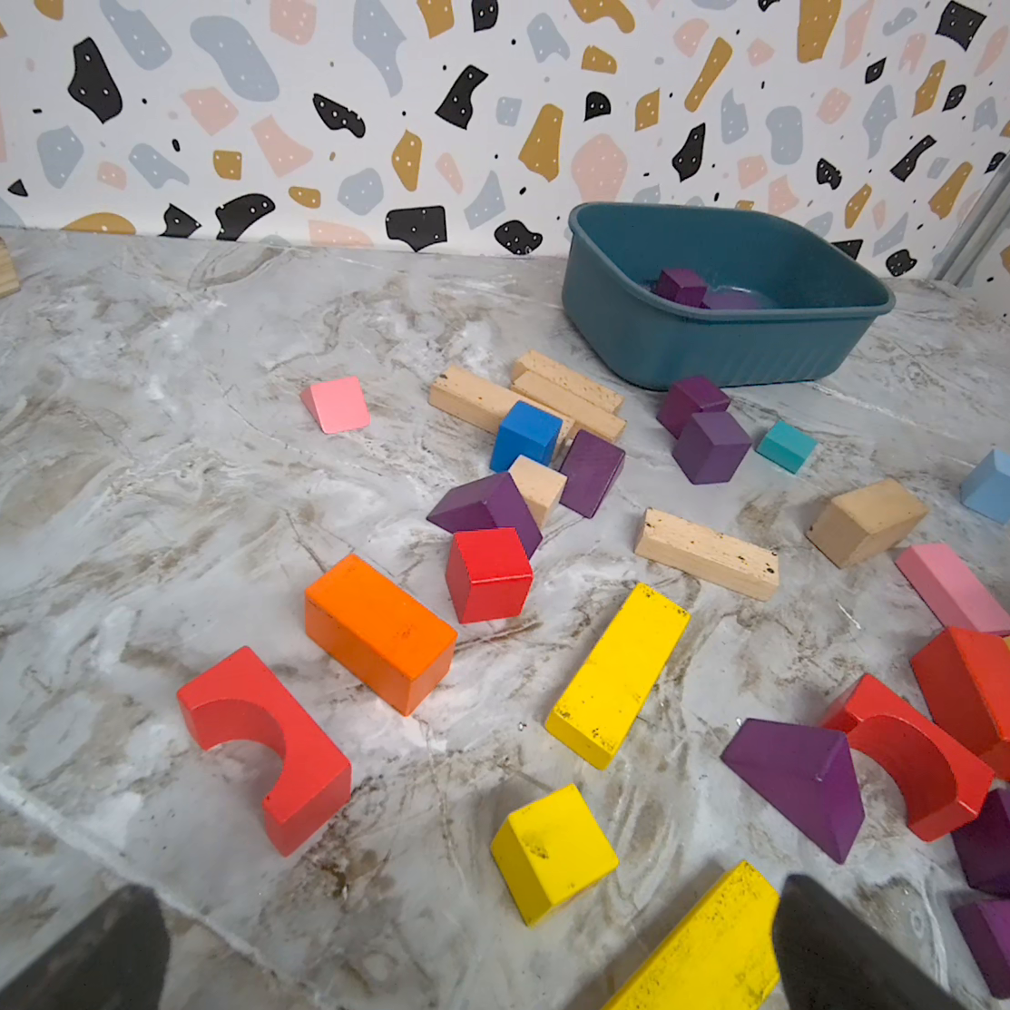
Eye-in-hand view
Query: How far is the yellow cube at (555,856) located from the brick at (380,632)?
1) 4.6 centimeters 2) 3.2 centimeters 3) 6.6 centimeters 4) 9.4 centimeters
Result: 4
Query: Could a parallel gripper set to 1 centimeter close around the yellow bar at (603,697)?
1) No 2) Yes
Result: 1
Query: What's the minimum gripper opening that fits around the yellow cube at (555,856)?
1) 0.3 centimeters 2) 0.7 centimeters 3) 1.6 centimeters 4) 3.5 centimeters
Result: 4
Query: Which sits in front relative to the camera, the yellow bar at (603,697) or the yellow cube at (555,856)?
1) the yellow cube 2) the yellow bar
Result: 1
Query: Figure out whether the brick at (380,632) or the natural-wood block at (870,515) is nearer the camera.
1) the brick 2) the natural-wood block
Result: 1
